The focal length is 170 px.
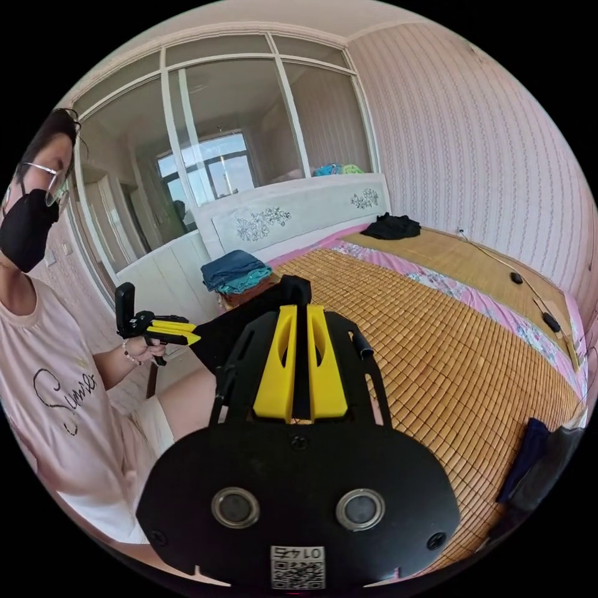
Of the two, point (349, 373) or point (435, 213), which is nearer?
point (349, 373)

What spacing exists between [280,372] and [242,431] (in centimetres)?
3.0

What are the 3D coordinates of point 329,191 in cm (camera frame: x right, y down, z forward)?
(26.1, -91.4, 124.3)

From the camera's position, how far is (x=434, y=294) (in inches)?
24.47

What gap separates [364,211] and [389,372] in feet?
4.97

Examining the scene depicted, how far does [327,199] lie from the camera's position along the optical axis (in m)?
1.26

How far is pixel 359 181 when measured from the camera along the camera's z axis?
51.83 inches

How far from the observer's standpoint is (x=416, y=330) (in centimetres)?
51.2

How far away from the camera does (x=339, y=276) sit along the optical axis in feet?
2.88

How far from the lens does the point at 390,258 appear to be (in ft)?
3.08

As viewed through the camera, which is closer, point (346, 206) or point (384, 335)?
point (384, 335)

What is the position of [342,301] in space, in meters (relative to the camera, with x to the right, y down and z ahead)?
(0.189, -0.006, 0.715)

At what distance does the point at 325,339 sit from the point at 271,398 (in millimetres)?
39

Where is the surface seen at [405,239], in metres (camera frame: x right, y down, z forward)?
(0.845, -0.496, 1.150)

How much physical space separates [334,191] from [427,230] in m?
0.92

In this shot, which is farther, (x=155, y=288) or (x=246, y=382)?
(x=155, y=288)

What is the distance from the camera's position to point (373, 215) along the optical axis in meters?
1.50

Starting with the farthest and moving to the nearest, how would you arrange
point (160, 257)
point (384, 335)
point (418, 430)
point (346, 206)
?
point (346, 206), point (160, 257), point (384, 335), point (418, 430)

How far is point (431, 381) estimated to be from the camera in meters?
0.36

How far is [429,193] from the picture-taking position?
1140mm

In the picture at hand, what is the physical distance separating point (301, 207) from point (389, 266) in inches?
30.59

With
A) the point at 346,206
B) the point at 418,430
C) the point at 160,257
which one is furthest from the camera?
the point at 346,206

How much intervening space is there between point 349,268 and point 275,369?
94.2 cm
